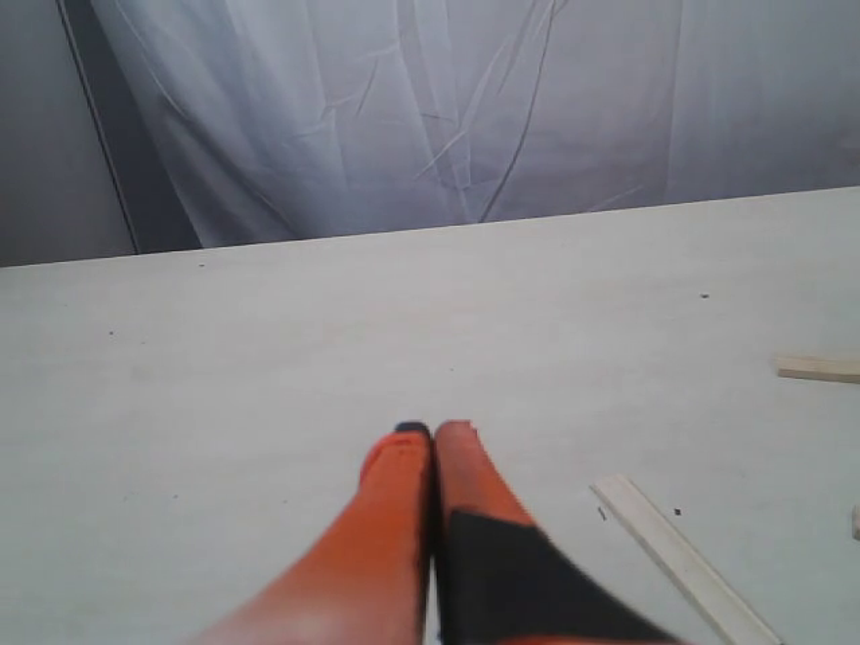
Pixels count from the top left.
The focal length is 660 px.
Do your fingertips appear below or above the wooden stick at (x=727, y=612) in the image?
In the image, the fingertips are above the wooden stick at (x=727, y=612).
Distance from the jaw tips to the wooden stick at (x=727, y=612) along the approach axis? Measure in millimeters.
131 mm along the approach axis.
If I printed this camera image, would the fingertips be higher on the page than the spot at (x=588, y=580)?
Yes.
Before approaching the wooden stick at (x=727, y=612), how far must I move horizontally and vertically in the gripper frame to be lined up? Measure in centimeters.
You'd move 13.3 cm right and 16.9 cm down.
